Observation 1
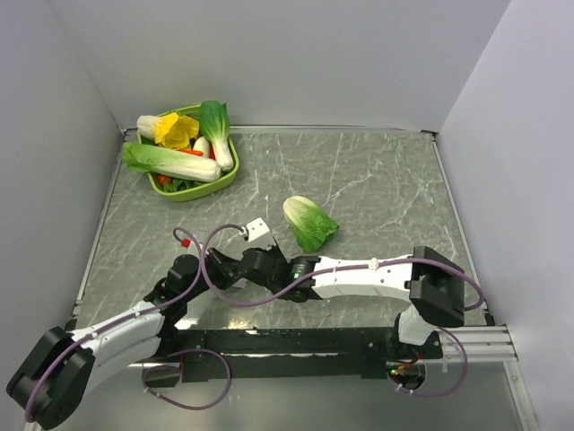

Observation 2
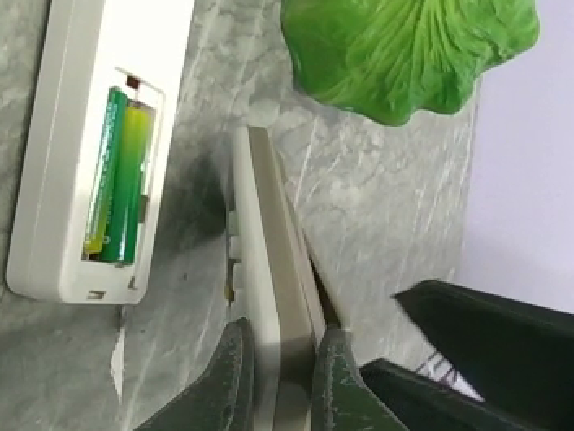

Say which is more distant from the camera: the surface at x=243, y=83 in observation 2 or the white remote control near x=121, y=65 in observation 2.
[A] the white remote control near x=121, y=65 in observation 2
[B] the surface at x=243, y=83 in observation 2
[B]
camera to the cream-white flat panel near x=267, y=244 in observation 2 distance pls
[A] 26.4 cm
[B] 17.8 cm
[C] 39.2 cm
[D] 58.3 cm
[B]
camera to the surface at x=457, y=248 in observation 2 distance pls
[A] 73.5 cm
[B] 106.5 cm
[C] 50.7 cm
[A]
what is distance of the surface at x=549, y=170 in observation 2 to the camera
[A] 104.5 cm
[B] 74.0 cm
[B]
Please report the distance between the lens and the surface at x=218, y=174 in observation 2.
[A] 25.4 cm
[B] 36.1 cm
[A]
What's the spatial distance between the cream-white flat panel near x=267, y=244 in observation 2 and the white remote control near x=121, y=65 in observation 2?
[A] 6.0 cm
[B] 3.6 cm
[A]
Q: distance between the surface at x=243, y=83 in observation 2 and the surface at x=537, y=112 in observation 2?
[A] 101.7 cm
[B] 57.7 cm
[B]
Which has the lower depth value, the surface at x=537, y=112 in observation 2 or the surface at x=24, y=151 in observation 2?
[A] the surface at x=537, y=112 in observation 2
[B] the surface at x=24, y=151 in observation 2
[B]
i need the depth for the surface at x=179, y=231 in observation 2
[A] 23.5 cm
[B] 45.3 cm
[A]
